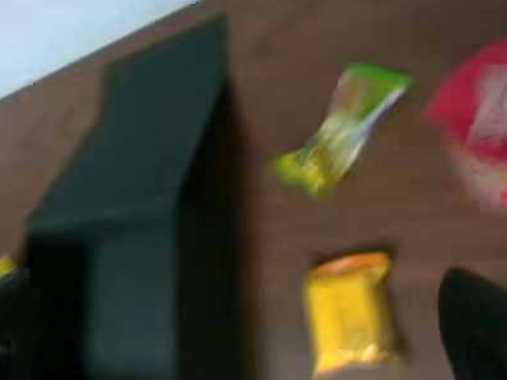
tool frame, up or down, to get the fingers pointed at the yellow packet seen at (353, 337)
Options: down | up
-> down
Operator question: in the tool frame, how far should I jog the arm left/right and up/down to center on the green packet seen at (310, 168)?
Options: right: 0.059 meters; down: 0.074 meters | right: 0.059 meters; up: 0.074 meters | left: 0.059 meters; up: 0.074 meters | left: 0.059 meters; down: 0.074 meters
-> right: 0.059 meters; down: 0.074 meters
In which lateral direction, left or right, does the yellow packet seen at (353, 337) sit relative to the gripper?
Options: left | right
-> right
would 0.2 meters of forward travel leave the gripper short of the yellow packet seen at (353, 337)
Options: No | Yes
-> No
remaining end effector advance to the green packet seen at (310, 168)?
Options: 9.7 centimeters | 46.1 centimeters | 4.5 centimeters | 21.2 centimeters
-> 21.2 centimeters
